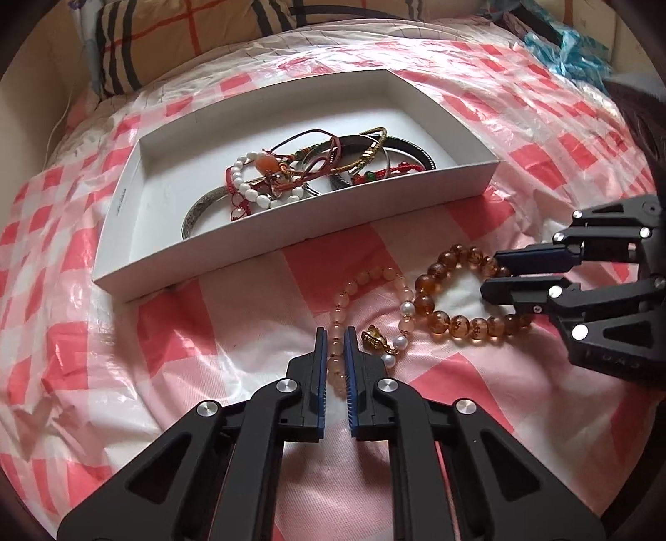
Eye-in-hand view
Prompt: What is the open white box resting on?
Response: A red-and-white checked sheet.

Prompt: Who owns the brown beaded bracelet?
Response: Can't tell from the photo.

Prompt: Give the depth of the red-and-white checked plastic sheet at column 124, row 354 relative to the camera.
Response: Roughly 12.2 centimeters.

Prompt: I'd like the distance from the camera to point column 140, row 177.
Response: Roughly 19.5 centimeters.

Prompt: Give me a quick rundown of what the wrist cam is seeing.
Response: An open white box with a pile of bracelets and bangles sits on a red-and-white checked plastic sheet. Two beaded bracelets, one pale pink and one brown, lie in front of it, with black gripper jaws at the bottom and another black gripper at the right. A tan plaid cushion or fabric is visible at the back.

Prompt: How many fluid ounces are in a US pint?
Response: 16 US fluid ounces.

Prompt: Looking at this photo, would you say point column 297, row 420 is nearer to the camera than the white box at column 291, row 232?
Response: Yes.

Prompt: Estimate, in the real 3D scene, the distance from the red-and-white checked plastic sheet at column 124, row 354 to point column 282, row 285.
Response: Roughly 12.1 centimeters.

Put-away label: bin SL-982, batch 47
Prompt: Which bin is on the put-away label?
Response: The bin on the label is SL-982.

